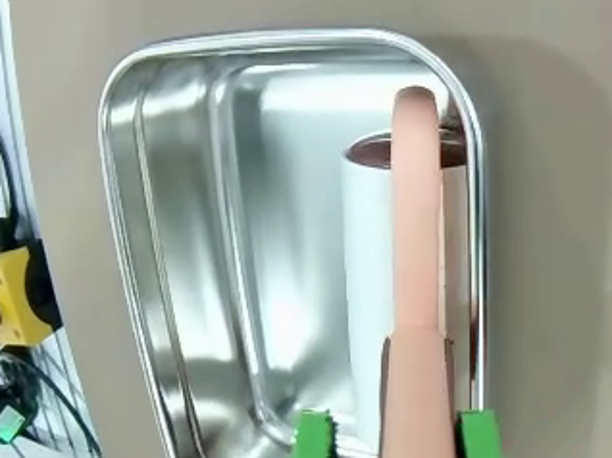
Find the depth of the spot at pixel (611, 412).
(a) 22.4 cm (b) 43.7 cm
a
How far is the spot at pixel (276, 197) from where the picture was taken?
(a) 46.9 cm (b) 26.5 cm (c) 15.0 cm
b
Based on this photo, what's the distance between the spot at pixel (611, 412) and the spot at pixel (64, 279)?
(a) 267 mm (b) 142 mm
a
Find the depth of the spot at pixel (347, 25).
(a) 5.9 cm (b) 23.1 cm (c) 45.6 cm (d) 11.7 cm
b
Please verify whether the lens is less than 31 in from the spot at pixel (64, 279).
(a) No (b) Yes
b
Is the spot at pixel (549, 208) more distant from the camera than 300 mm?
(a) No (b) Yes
a
